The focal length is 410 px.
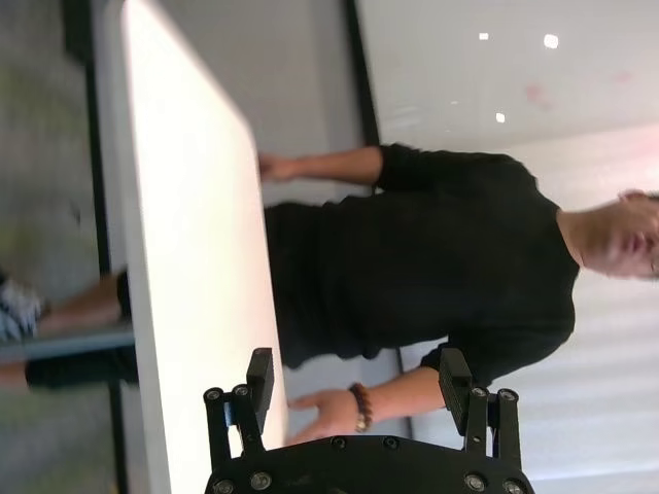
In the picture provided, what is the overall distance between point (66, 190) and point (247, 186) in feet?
3.404

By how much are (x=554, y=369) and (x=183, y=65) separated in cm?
126.3

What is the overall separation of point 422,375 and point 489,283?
8.56 inches

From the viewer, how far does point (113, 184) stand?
4.910ft

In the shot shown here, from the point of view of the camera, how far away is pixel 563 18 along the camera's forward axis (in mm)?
1324

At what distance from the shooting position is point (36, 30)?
1314 millimetres

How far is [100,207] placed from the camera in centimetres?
147.6

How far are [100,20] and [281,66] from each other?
2.570ft

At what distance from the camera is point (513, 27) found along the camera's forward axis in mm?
1343

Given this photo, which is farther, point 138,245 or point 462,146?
point 462,146

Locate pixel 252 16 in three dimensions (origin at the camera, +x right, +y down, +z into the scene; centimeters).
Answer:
(-28.1, -85.3, 147.8)

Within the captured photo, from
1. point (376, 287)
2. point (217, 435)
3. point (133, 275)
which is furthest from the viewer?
point (376, 287)

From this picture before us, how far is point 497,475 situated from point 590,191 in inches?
54.85

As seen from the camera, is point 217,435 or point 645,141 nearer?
point 217,435

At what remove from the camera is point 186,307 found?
36.0 centimetres

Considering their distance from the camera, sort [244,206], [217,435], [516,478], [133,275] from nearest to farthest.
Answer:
[516,478]
[217,435]
[133,275]
[244,206]

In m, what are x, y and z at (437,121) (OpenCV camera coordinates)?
(0.357, -0.423, 1.346)

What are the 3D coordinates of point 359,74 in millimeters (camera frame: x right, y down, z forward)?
(104, -599, 1387)

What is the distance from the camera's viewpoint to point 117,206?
1.486 metres

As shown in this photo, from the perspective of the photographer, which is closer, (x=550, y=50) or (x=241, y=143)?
(x=241, y=143)

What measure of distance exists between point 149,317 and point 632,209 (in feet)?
2.834

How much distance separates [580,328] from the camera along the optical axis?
47.51 inches

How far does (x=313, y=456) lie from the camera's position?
0.358ft
